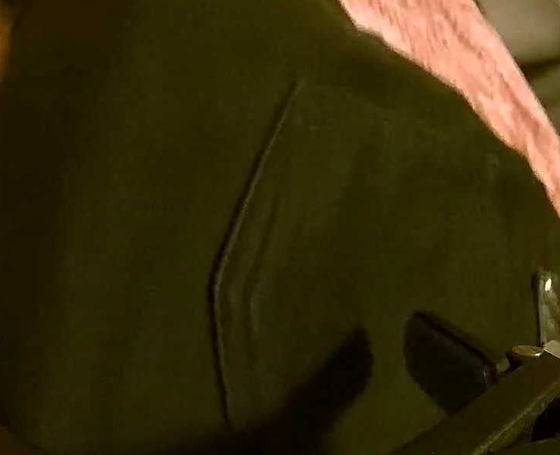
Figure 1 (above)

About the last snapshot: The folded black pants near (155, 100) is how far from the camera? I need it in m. approximately 0.126 m
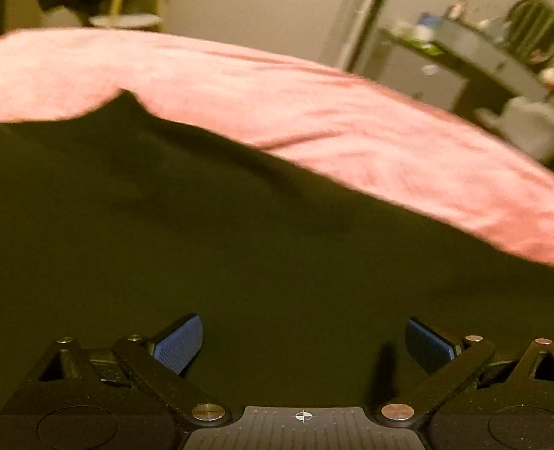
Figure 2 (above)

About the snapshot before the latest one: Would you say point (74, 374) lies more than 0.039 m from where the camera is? yes
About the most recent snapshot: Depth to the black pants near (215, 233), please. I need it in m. approximately 0.214 m
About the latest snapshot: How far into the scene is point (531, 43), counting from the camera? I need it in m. approximately 1.227 m
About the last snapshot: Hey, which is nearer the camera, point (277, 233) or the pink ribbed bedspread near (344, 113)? point (277, 233)
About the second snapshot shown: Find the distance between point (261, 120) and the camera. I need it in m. approximately 0.316 m
